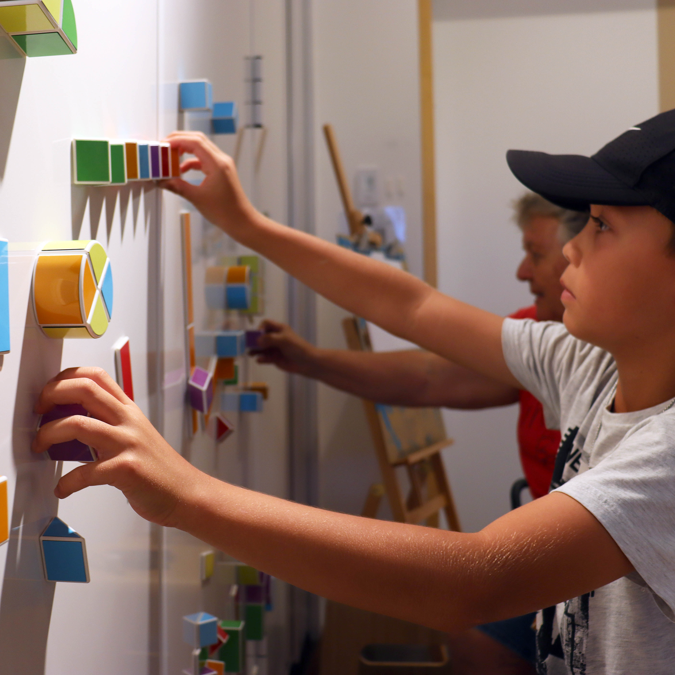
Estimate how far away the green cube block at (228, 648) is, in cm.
107.8
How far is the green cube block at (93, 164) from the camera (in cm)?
56.2
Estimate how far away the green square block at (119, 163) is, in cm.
60.4
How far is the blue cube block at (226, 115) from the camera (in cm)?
105.4
